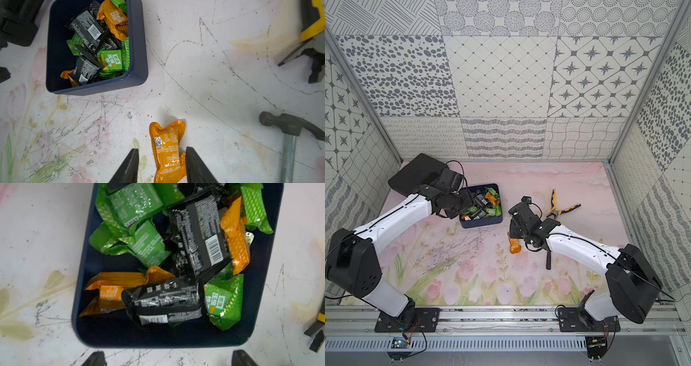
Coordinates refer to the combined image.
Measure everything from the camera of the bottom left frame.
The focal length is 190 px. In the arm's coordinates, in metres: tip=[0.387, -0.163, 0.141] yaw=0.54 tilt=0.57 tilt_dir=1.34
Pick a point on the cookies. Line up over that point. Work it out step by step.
Cookies: pixel (194, 236)
Going straight down, the gripper lands at: (131, 308)
Gap right in the image ≈ 0.053 m
Gap up in the image ≈ 0.061 m
Image right, in the arm's axes = (cos(yaw), sin(yaw)) = (cos(0.54), sin(0.54)) = (0.858, 0.514)
Image up, in the arm's axes = (-sin(yaw), cos(yaw)) = (-0.514, 0.858)
Move = gap right × image right + gap up × image up = 0.053 × (0.858, 0.514) + 0.061 × (-0.514, 0.858) = (0.014, 0.080) m
Goal = tip + move = (0.387, -0.163) + (0.014, 0.080) = (0.401, -0.083) m
Distance to move = √(0.014² + 0.080²) = 0.081 m
Lined up before the move (within 0.02 m)? 0.081 ≥ 0.02, so no
